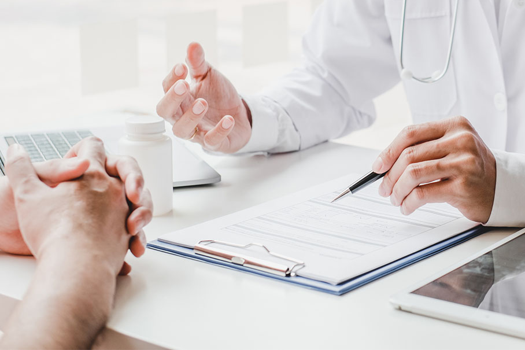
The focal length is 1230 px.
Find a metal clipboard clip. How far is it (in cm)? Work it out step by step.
Pixel: (249, 259)
Edges: (193, 246), (300, 268)
Size in the image = sqrt((300 - 193)**2 + (268 - 246)**2) = 109 px
Real size ~ 11.0 cm
Depth = focal length * real size / size in the image = 1230 * 11.0 / 109 = 124.1 cm
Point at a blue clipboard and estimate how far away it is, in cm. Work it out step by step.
Pixel: (318, 283)
Edges: (147, 247), (486, 228)
Size in the image = sqrt((486 - 147)**2 + (247 - 228)**2) = 340 px
Real size ~ 34.7 cm
Depth = focal length * real size / size in the image = 1230 * 34.7 / 340 = 125.5 cm
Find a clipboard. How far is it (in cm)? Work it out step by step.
Pixel: (291, 265)
Edges: (147, 247), (481, 234)
Size in the image = sqrt((481 - 147)**2 + (247 - 234)**2) = 334 px
Real size ~ 33.9 cm
Depth = focal length * real size / size in the image = 1230 * 33.9 / 334 = 124.8 cm
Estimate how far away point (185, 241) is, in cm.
130.9
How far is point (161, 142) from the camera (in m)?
1.401
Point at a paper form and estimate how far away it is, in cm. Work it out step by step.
Pixel: (333, 229)
Edges: (162, 238), (474, 224)
Size in the image = sqrt((474 - 162)**2 + (238 - 224)**2) = 312 px
Real size ~ 34.3 cm
Depth = focal length * real size / size in the image = 1230 * 34.3 / 312 = 135.2 cm
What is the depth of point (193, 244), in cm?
129.7
